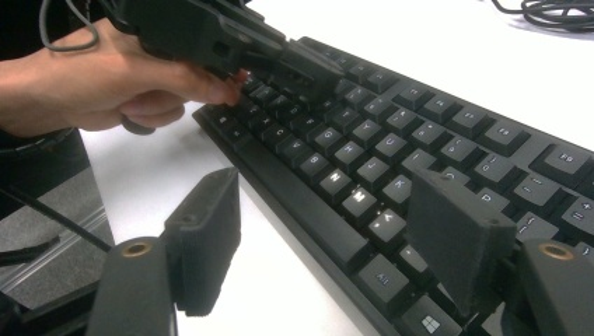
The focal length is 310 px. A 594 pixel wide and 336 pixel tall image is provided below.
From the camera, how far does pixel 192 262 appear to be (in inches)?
2.63

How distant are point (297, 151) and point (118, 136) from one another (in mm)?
201

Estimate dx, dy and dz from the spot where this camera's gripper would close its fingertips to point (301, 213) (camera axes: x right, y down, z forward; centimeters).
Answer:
(-0.6, 1.6, 5.2)

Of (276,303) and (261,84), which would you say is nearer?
(276,303)

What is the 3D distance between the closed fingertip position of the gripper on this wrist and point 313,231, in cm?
5.0

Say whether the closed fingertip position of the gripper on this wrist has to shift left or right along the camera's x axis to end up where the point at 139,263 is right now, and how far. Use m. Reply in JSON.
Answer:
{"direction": "left", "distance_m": 0.040}

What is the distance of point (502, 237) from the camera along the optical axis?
66 millimetres

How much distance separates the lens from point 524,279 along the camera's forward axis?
0.06 m

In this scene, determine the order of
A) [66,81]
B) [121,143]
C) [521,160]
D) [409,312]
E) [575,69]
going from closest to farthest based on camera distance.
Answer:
1. [409,312]
2. [521,160]
3. [66,81]
4. [575,69]
5. [121,143]

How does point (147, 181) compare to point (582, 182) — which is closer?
point (582, 182)

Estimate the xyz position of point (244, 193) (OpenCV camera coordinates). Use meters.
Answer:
(-0.034, 0.017, 0.203)

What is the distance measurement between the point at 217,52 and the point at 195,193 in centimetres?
11.4

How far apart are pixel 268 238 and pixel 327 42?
0.21m

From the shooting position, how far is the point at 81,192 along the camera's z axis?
49.20 inches

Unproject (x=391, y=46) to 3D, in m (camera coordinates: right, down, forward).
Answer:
(0.082, -0.105, 0.261)

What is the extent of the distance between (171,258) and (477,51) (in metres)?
0.26

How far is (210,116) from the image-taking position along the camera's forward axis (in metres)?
0.24

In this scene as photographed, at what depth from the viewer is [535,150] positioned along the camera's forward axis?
0.488 feet

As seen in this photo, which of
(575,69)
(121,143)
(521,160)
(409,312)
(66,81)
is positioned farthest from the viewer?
(121,143)

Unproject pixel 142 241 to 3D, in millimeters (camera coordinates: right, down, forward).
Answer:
(-33, 16, 66)

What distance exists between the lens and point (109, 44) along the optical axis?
17.1cm

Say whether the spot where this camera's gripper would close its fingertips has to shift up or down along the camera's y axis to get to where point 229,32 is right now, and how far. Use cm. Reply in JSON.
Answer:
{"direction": "up", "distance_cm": 8.1}

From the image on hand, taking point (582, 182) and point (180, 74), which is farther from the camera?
point (180, 74)

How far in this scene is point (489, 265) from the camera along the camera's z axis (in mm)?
67

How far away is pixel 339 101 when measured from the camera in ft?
0.70

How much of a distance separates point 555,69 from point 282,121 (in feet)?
0.60

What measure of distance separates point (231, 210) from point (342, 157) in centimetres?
10.3
